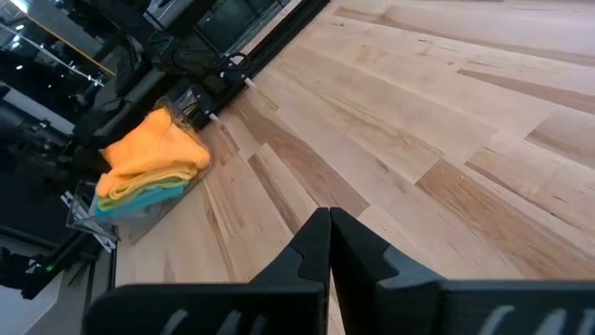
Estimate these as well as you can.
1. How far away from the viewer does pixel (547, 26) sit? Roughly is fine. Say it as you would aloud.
Thirty-one centimetres
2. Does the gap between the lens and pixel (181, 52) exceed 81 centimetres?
No
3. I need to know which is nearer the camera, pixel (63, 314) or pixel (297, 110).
Pixel (297, 110)
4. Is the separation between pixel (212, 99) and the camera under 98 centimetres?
Yes
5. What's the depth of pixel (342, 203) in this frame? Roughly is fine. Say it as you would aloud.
Thirty-three centimetres
